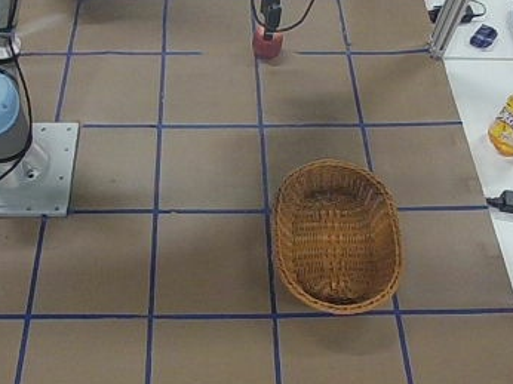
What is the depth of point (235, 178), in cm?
122.3
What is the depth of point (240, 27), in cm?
146.3
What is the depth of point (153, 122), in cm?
130.5
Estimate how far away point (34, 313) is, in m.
1.068
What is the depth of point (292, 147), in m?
1.266
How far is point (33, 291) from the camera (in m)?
1.089
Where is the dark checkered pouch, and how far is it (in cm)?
(484, 36), 152.0 cm
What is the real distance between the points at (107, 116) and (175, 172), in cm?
23.7
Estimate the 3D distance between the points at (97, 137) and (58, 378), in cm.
56.8
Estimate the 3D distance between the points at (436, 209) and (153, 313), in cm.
64.3
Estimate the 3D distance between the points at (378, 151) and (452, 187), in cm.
17.8
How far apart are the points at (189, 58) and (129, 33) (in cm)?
18.5
